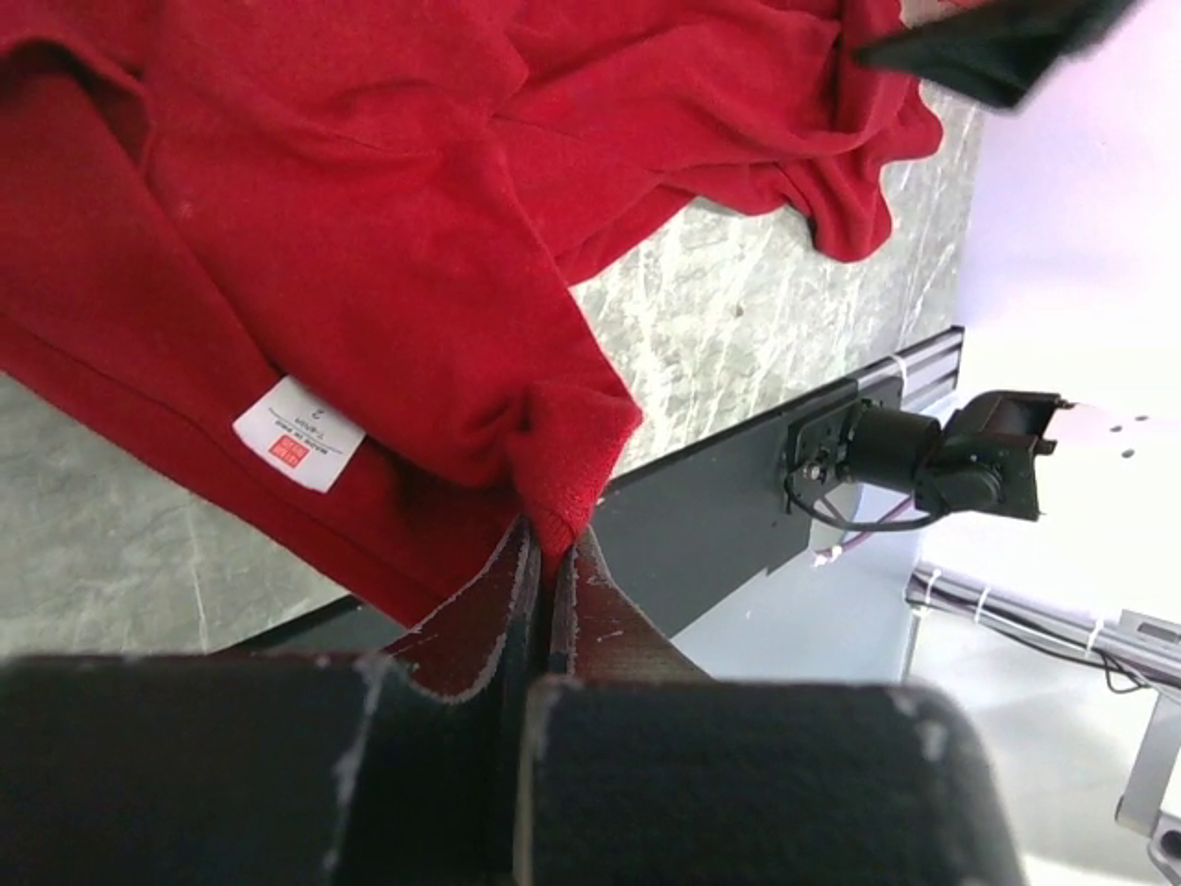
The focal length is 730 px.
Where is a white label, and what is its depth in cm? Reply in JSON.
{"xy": [288, 429], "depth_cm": 19.3}
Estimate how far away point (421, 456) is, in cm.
19.4
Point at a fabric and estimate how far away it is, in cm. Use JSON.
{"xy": [355, 198], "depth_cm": 20.2}
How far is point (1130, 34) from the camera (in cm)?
62.0
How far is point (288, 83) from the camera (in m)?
0.19
